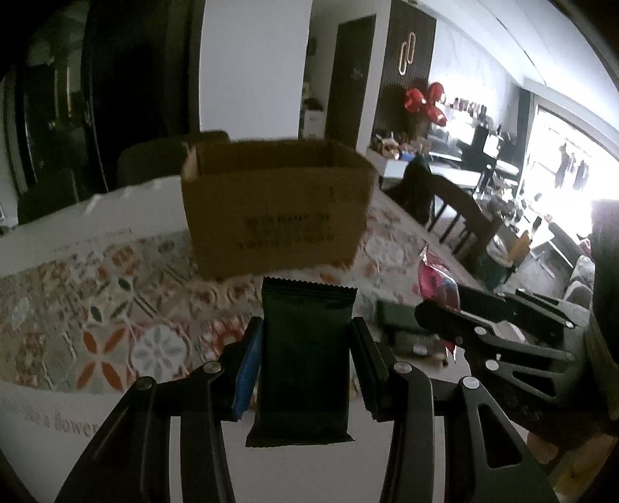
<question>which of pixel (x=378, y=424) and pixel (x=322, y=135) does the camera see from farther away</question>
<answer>pixel (x=322, y=135)</answer>
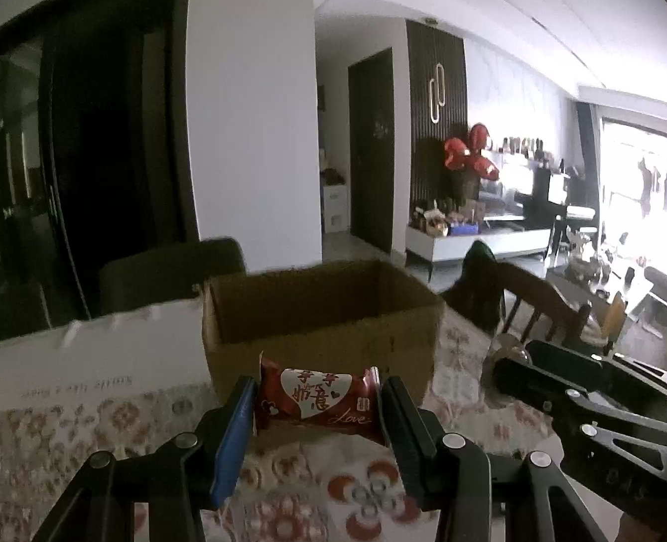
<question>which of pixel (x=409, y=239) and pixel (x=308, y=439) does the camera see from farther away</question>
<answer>pixel (x=409, y=239)</answer>
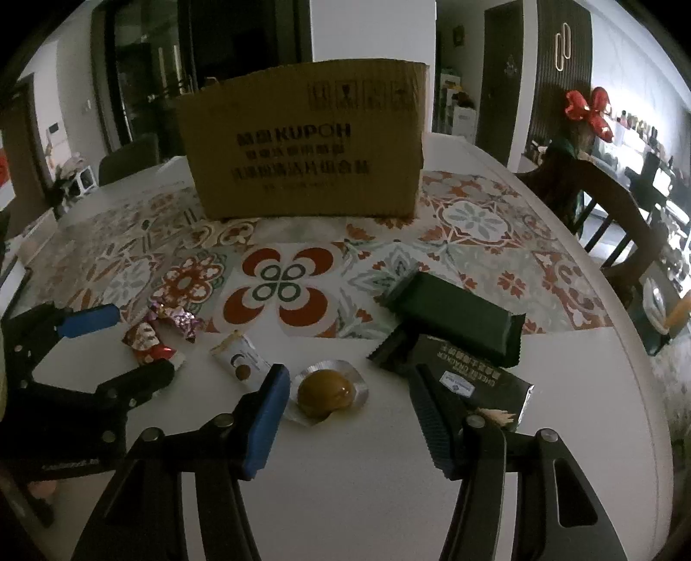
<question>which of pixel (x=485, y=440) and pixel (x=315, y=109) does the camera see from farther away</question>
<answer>pixel (x=315, y=109)</answer>
